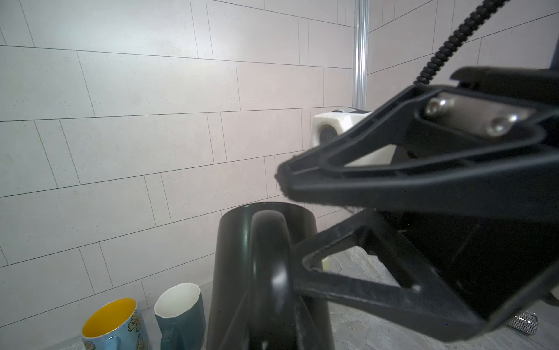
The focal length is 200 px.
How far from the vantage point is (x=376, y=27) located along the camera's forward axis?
26.31 inches

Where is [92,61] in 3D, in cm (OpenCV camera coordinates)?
(-37.0, -24.4, 40.8)

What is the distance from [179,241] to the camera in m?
0.557

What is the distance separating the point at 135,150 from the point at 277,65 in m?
0.451

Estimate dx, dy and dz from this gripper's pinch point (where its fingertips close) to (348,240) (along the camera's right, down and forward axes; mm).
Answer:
(46, -21, 20)

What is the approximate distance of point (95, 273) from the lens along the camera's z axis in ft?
1.569

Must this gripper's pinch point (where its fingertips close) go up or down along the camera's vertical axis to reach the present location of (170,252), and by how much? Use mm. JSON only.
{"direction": "down", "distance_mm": 123}

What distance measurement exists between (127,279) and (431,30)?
40.79 inches

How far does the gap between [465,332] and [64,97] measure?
63.5 cm

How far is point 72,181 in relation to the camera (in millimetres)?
429

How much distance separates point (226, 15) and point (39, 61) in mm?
401

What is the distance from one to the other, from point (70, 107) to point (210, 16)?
370 mm

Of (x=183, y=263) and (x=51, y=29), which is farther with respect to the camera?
(x=183, y=263)

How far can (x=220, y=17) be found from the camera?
0.500 meters

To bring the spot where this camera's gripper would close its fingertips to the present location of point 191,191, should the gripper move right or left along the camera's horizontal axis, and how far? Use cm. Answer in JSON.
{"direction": "left", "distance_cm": 22.0}

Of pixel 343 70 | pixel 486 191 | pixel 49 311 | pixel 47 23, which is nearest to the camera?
pixel 486 191

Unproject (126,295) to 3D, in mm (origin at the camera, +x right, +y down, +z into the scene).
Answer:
(-380, 268, 517)

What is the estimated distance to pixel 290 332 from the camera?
0.207 ft

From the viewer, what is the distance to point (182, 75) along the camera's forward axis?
48.6 centimetres

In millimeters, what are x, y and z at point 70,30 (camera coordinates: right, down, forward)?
(-393, -290, 387)

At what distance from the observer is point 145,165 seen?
48.7 centimetres

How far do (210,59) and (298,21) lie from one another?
0.305 m

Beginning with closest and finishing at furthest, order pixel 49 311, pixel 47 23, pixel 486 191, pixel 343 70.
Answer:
pixel 486 191 → pixel 47 23 → pixel 49 311 → pixel 343 70

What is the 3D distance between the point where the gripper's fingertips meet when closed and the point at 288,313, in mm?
32

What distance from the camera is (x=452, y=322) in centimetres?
7.7

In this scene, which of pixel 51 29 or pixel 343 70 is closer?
pixel 51 29

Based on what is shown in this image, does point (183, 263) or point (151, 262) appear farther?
point (183, 263)
